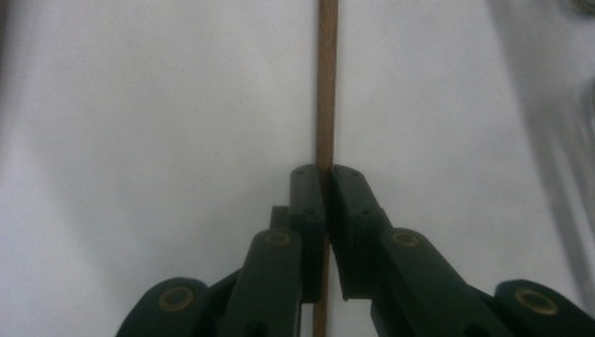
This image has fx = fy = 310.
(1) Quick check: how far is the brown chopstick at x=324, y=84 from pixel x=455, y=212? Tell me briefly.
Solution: The brown chopstick at x=324, y=84 and pixel x=455, y=212 sit about 0.067 m from each other.
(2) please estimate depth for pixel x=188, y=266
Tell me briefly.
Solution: The range from the camera to pixel x=188, y=266 is 0.111 m.
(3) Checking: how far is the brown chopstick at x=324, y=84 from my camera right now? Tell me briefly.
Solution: The camera sees the brown chopstick at x=324, y=84 at a depth of 0.103 m.
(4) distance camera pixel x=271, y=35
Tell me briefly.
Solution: Pixel x=271, y=35 lies at roughly 0.102 m from the camera.
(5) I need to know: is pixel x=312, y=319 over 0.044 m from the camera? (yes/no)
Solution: Yes.
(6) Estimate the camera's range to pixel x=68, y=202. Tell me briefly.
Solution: Looking through the camera, pixel x=68, y=202 is about 0.107 m away.
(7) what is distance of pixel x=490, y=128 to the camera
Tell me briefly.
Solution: Seen from the camera, pixel x=490, y=128 lies at a depth of 0.108 m.
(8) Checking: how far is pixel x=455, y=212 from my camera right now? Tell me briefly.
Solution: The camera sees pixel x=455, y=212 at a depth of 0.112 m.
